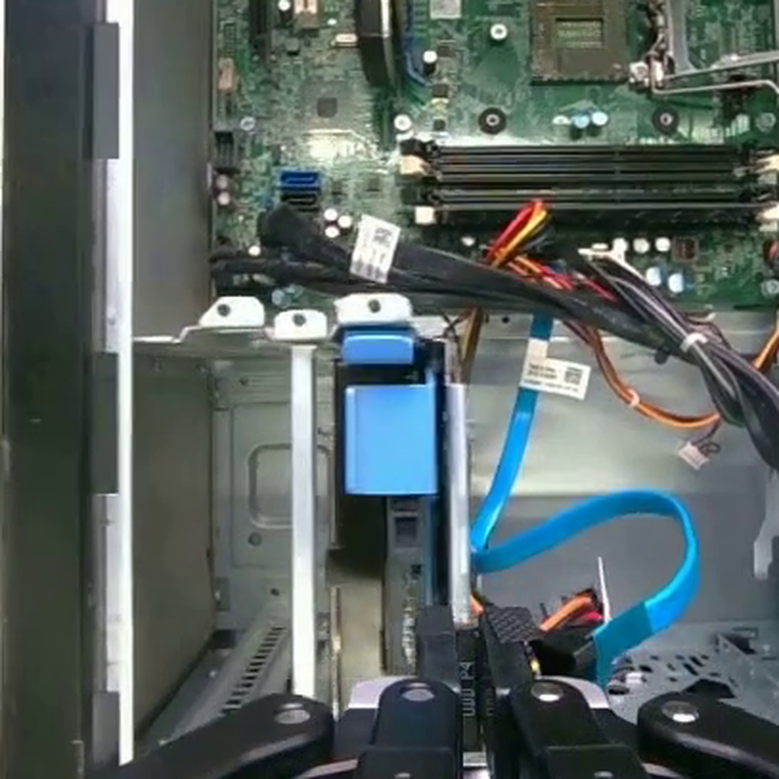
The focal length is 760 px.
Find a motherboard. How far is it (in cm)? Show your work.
Location: (448, 54)
Edge pixels: (216, 88), (777, 96)
Size in the image = √((777 − 216)² + (96 − 88)²) = 561 px
Actual size ≈ 24.1 cm
Distance = focal length × actual size ÷ size in the image = 760 × 24.1 ÷ 561 = 32.6 cm
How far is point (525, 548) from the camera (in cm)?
22.8
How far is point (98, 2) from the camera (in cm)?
17.3
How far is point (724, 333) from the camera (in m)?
0.33
